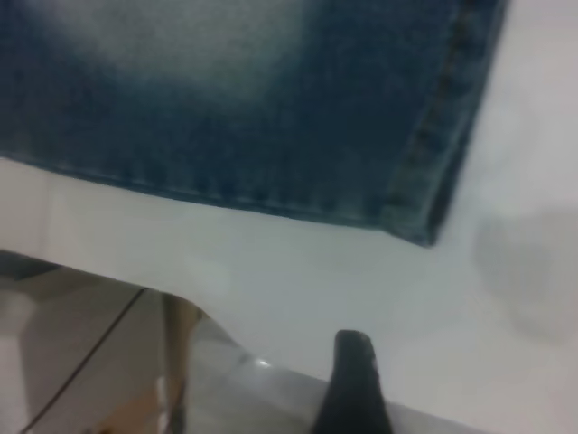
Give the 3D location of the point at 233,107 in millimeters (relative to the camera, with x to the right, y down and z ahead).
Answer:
(-26, -58, 278)

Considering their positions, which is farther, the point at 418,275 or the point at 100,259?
the point at 100,259

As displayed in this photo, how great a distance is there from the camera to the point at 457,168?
23.4cm

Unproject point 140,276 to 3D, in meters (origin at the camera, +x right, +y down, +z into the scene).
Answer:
(-0.088, 0.034, 0.338)

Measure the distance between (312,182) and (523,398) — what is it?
13.6 centimetres

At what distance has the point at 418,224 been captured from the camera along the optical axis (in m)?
0.248

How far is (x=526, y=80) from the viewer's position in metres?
0.214

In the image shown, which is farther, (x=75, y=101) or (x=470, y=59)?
(x=75, y=101)

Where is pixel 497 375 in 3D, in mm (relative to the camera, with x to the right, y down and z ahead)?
(96, 69, 249)

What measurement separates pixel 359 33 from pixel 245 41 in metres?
0.058

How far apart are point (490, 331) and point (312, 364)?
0.312ft

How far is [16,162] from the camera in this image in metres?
0.366

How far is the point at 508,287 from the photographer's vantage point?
23.6cm

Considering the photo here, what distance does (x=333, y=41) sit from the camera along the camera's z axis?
0.247 metres

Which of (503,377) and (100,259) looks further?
(100,259)

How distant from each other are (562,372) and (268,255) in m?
0.145

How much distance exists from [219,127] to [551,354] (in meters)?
0.187

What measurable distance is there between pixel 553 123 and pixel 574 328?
0.277ft

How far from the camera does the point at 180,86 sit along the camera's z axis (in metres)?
0.291

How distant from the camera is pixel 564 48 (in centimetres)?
20.6

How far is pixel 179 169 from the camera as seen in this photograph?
303 mm
